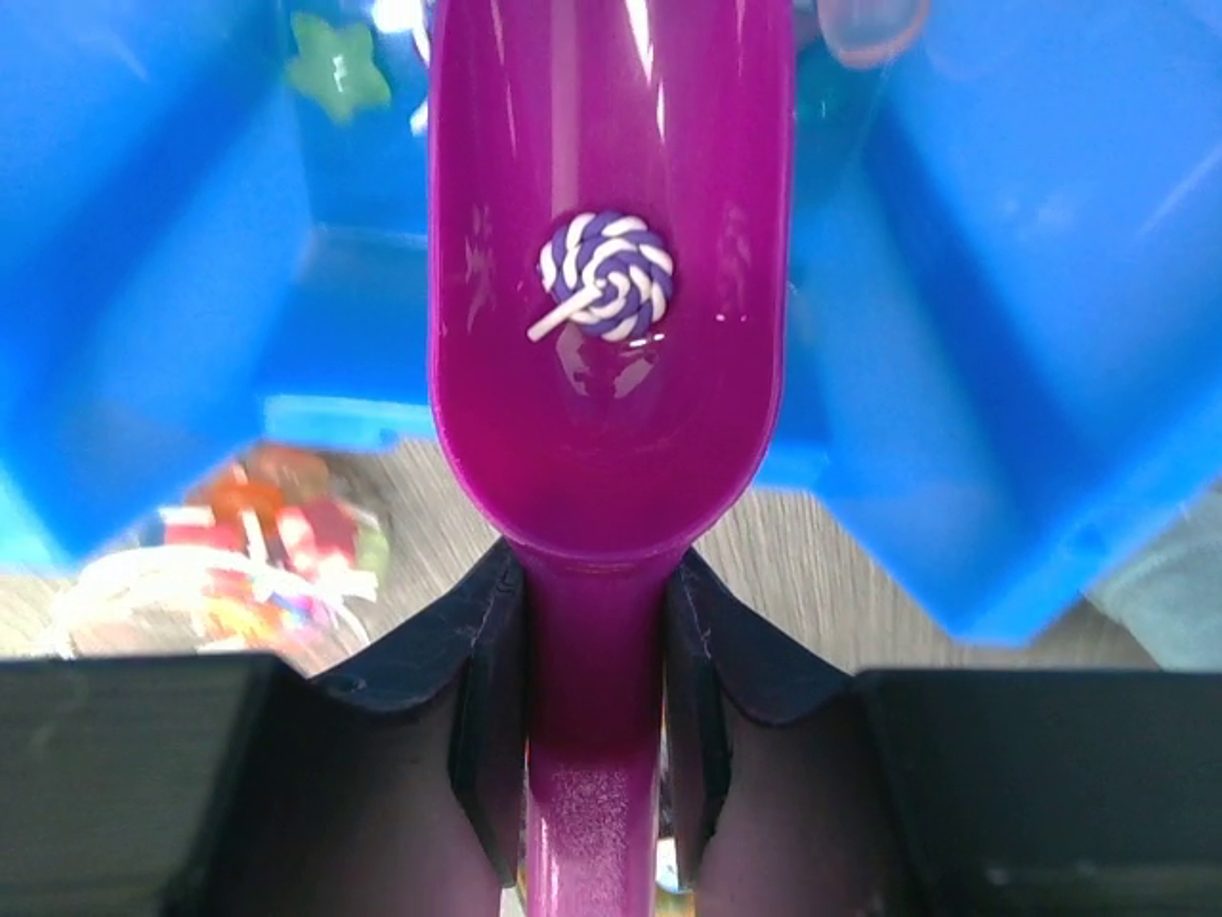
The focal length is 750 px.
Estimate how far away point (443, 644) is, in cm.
8.7
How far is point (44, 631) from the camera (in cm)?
26.8
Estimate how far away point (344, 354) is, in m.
0.167
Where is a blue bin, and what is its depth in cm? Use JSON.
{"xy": [1003, 405], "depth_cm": 11.6}
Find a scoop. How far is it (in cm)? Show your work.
Position in the image: (613, 134)
Edges: (449, 458), (760, 458)
Size in pixels = 760 - 449 = 311 px
Physical size ≈ 4.9 cm
Depth = focal length · physical size / size in pixels = 750 · 4.9 / 311 = 11.8 cm
